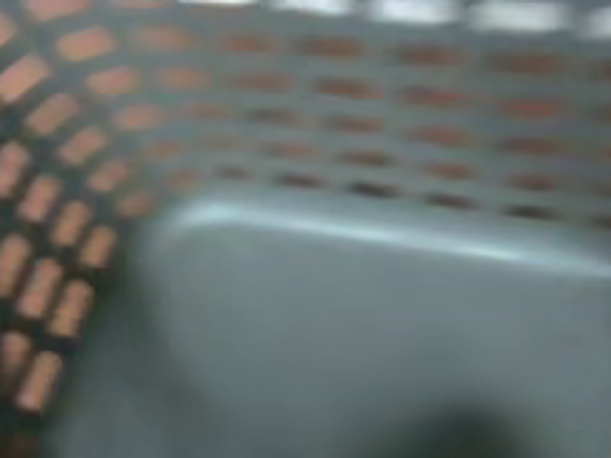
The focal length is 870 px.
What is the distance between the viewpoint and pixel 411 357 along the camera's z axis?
37.6 centimetres

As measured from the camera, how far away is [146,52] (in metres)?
0.347

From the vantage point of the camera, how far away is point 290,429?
377mm

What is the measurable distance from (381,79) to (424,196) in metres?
0.077

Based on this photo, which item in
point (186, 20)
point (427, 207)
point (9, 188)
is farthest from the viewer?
point (427, 207)

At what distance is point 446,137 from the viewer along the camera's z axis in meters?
0.336

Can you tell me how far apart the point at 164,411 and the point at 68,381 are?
0.046 meters

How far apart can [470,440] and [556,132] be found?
0.432ft

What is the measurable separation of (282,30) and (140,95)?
8.4 cm

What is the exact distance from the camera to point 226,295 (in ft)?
1.361

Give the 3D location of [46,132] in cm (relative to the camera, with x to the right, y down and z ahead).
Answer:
(-10.5, -4.0, 36.6)

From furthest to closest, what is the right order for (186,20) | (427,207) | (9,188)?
(427,207) > (9,188) > (186,20)

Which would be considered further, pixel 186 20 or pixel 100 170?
pixel 100 170

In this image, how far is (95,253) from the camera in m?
0.408

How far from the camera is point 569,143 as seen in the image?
12.29 inches

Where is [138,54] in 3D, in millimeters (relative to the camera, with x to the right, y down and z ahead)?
(-65, -69, 349)

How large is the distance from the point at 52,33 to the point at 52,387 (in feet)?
0.508

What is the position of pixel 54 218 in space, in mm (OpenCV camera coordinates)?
(-106, -5, 382)

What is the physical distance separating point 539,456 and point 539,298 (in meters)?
0.068

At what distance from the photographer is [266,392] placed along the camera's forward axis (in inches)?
15.26

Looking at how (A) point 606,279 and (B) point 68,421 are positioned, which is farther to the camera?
(B) point 68,421

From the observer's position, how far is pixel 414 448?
358 millimetres

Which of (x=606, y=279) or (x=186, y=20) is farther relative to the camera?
(x=606, y=279)
